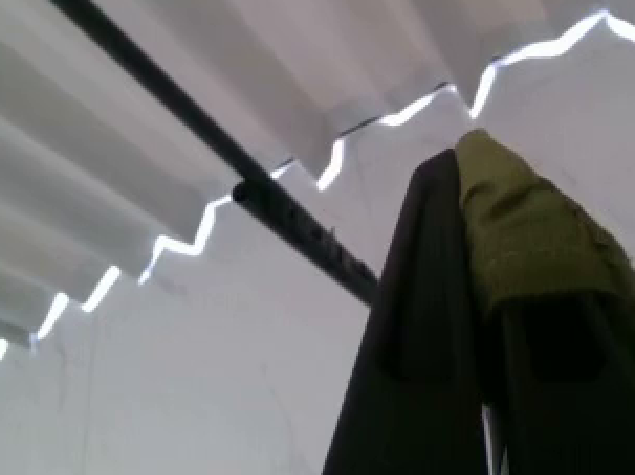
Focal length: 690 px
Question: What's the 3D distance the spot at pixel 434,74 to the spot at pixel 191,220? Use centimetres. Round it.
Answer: Estimated: 73 cm.

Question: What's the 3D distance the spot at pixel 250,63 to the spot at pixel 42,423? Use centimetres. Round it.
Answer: Estimated: 104 cm.

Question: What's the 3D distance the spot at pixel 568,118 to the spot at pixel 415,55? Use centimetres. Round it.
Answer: Estimated: 37 cm.

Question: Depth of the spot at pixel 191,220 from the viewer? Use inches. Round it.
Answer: The camera is 71 in from the spot at pixel 191,220.

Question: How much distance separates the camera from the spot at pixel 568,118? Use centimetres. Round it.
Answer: Close to 139 cm.

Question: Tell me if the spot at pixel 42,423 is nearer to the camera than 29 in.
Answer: no

